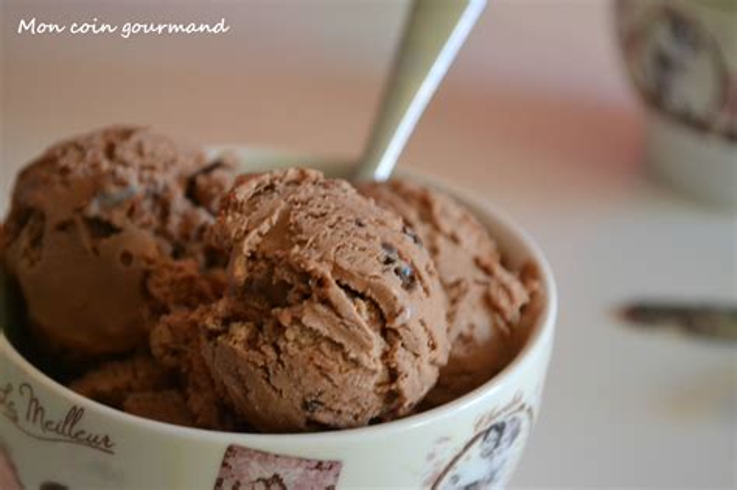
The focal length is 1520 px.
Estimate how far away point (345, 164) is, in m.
0.380
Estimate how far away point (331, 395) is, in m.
0.290
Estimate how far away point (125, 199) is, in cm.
33.6
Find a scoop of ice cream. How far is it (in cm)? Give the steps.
Position in the image: (321, 307)
Endpoints: (271, 173), (361, 425)
Size in pixels = √((361 − 271)² + (425 − 173)²) = 268 px
True size ≈ 5.2 cm
Depth = focal length × true size ÷ size in pixels = 1520 × 5.2 ÷ 268 = 29.5 cm
